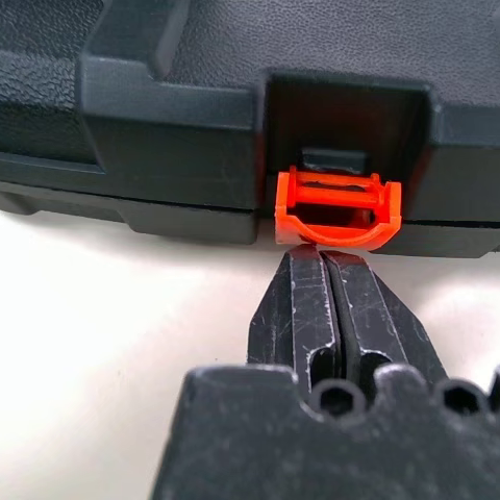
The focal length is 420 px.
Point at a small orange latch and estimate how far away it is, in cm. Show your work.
Position in the image: (324, 208)
Opposite edges: (276, 204), (400, 213)
Apparent size = sqrt((400 - 276)**2 + (213 - 204)**2) = 124 px
Real size ~ 2.9 cm
Depth = focal length * real size / apparent size = 420 * 2.9 / 124 = 9.8 cm
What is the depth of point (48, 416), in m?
0.107
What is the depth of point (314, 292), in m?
0.072
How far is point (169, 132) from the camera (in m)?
0.084
